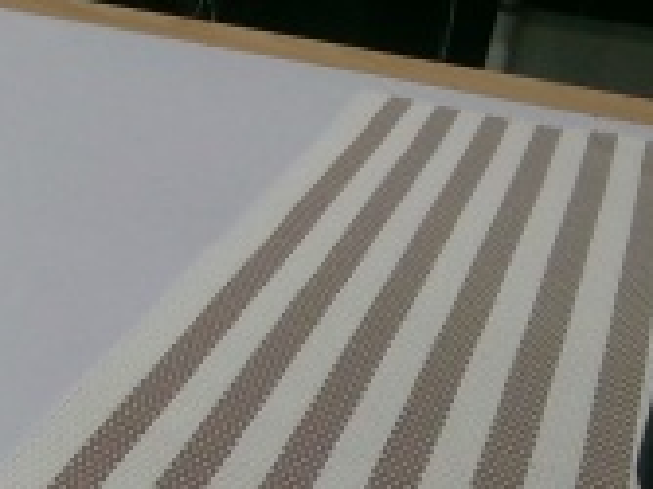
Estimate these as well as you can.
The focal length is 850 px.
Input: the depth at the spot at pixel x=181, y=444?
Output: In camera coordinates, the spot at pixel x=181, y=444 has a depth of 21.2 cm.
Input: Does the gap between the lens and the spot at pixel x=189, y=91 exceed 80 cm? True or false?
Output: False.
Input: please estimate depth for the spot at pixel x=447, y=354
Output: The distance between the lens and the spot at pixel x=447, y=354 is 25.7 cm.
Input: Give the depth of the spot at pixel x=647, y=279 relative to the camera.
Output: The distance between the camera and the spot at pixel x=647, y=279 comes out to 30.3 cm.
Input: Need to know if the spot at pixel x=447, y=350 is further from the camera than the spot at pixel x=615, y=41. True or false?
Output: False.
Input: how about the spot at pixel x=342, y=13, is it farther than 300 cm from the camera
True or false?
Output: False.
